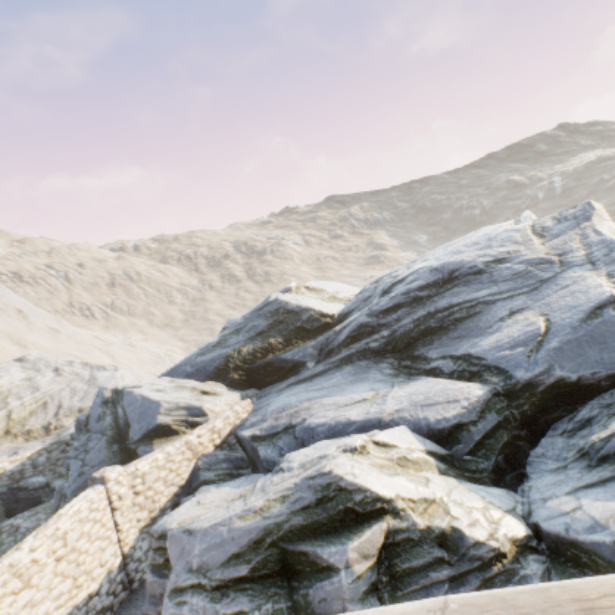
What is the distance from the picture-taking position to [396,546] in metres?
9.05

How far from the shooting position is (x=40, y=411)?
2689 cm

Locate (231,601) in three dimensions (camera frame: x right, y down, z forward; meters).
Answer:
(-1.26, 5.01, 8.80)

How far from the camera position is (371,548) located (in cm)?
862

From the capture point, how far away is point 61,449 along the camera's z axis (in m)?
21.7

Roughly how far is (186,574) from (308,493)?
257 cm

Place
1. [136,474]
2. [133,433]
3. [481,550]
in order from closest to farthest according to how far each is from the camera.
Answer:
1. [481,550]
2. [136,474]
3. [133,433]

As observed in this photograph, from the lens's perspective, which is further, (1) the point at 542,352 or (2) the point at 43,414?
(2) the point at 43,414

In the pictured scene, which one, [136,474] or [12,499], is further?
[12,499]

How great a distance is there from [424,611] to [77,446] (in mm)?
19615

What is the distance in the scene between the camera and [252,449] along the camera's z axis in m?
15.4

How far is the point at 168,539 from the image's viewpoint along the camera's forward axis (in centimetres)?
1080

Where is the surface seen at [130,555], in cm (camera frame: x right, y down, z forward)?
(-479, 672, 1404)

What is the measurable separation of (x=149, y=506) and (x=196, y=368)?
7683mm

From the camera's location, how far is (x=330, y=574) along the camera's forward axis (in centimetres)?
829

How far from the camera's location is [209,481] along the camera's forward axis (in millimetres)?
16034

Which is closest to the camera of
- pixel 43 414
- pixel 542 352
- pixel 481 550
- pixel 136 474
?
pixel 481 550

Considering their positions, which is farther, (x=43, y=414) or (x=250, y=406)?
(x=43, y=414)

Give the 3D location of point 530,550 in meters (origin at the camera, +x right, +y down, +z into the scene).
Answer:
(4.26, 4.57, 9.20)

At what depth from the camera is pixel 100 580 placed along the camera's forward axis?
1309 centimetres

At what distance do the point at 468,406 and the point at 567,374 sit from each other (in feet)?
8.58

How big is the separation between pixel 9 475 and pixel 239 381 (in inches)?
371

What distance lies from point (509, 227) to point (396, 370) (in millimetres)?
8081
